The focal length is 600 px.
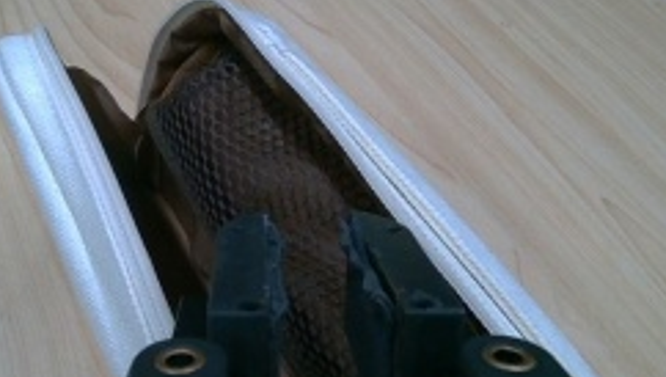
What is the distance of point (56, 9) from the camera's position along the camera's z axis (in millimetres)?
315

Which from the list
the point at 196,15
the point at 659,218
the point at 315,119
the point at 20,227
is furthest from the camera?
the point at 659,218

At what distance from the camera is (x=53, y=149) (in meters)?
0.12

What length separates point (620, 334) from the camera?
0.26 metres

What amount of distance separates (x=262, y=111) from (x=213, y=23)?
0.03 metres

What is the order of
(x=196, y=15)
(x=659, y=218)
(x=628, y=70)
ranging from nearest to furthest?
1. (x=196, y=15)
2. (x=659, y=218)
3. (x=628, y=70)

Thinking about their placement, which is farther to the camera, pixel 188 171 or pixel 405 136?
pixel 405 136

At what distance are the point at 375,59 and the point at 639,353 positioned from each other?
0.19 metres

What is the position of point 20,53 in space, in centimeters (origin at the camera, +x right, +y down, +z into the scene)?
(-8.1, -3.5, 14.8)

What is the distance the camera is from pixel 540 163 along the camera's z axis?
31.0 cm

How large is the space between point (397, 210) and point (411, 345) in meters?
0.07

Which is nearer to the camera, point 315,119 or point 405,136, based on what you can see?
point 315,119

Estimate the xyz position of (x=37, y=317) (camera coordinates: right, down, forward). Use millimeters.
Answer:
(-109, 47, 206)

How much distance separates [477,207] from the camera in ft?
0.93

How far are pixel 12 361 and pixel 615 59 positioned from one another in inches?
14.20

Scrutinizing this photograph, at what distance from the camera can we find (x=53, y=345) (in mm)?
201

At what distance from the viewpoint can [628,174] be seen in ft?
1.04

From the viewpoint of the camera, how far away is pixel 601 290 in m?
0.27

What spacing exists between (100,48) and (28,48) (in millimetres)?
162

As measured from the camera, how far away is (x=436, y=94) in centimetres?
32.8

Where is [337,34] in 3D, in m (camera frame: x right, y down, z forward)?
(0.001, -0.087, 0.346)

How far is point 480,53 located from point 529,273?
0.481ft

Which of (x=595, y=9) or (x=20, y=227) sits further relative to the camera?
(x=595, y=9)
